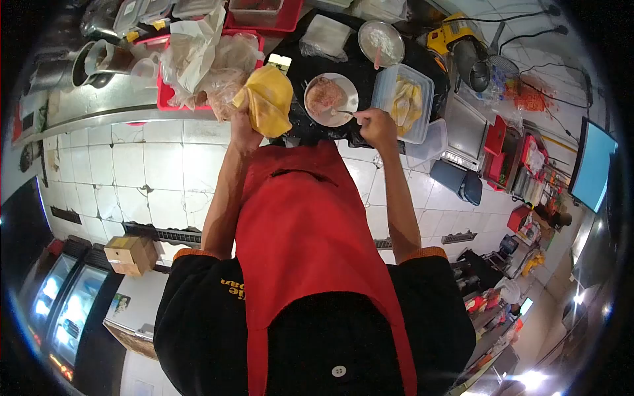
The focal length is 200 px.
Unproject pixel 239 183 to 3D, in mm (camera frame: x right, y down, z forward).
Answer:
(-155, -34, 412)

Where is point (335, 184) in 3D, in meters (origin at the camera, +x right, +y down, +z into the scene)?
(0.054, -0.035, 0.472)

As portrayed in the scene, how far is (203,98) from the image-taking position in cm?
43.9

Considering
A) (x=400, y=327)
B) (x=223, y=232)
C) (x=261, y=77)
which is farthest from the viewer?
(x=223, y=232)

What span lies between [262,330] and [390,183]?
392 millimetres

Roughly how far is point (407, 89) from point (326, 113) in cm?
27.4

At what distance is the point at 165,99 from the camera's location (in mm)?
418

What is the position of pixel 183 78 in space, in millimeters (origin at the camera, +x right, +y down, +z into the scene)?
(-317, -295, 359)

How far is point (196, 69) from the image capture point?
0.351 m

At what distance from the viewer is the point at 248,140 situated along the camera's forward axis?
0.387m

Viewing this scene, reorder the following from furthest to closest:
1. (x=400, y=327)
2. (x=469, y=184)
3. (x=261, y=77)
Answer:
(x=469, y=184) → (x=261, y=77) → (x=400, y=327)

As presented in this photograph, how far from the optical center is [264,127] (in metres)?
0.384

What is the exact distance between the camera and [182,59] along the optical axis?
361 mm

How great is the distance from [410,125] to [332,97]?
0.267 m

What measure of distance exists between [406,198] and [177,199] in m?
1.673

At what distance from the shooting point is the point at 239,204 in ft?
1.375

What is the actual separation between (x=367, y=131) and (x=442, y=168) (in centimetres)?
200.0

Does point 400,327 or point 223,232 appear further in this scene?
point 223,232

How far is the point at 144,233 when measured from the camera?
1414mm

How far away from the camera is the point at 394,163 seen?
1.407ft

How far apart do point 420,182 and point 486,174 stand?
75.6cm

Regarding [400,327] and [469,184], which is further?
[469,184]

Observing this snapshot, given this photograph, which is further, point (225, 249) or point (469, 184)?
point (469, 184)
